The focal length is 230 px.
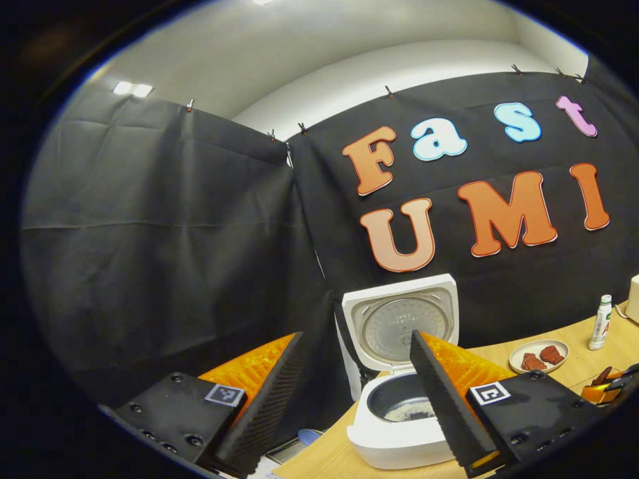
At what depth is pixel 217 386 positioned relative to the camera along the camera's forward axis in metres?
0.068

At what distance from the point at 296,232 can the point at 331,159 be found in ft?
1.610

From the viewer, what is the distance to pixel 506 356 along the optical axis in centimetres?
44.4

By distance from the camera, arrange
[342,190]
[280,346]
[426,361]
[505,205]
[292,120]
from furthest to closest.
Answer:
1. [292,120]
2. [342,190]
3. [505,205]
4. [280,346]
5. [426,361]

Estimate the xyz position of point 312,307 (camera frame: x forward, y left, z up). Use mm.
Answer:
(1024, 38, -368)

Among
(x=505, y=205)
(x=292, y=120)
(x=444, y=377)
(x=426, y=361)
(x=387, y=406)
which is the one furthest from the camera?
(x=292, y=120)

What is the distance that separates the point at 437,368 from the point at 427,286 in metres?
0.334

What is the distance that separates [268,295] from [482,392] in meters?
0.852

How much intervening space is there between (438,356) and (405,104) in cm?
120.0

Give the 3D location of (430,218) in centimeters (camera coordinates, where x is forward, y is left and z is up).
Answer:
(82.0, -44.5, 9.8)

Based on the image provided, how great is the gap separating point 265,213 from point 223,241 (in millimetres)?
291

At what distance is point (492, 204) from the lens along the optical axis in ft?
2.127

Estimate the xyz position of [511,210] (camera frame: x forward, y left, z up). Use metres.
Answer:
(0.598, -0.703, 0.133)

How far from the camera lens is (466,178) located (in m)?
0.716

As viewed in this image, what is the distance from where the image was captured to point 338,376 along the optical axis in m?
0.998

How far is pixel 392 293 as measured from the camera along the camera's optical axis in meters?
0.402

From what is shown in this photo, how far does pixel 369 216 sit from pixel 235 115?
1.959 meters

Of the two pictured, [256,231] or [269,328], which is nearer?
[269,328]

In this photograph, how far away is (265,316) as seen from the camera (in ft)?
2.588

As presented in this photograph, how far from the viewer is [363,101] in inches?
42.36

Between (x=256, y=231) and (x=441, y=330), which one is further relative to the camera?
(x=256, y=231)

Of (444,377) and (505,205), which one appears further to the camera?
(505,205)

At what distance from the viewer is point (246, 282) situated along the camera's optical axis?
778 millimetres
